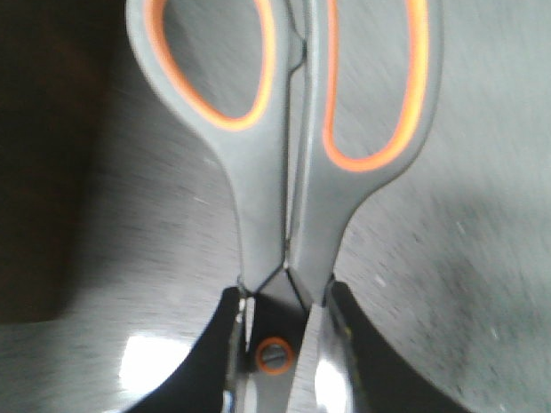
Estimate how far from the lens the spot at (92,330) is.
That's 28.2 cm.
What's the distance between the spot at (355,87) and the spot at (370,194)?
Looks like 22.1 cm.
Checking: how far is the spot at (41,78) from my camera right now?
The depth is 21.2 cm.
